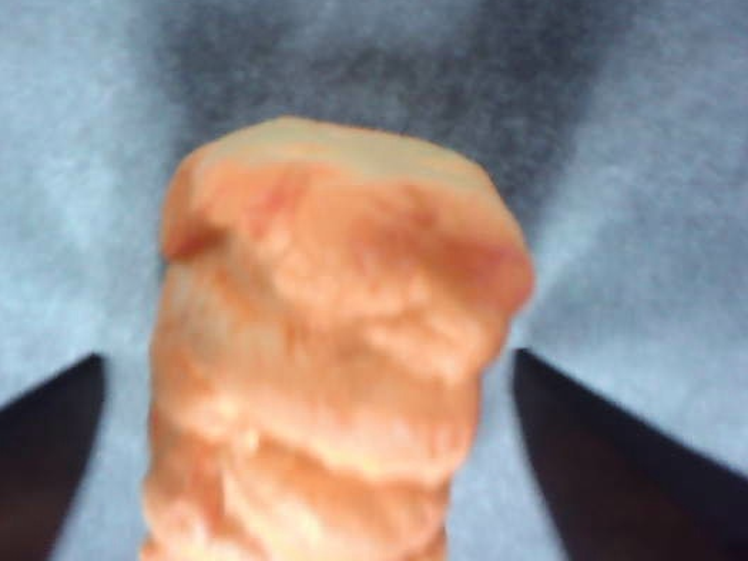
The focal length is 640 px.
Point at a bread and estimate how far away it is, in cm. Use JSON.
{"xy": [338, 349], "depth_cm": 8.6}
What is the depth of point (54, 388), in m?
0.10
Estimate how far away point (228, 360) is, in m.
0.09
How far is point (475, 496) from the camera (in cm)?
15.3
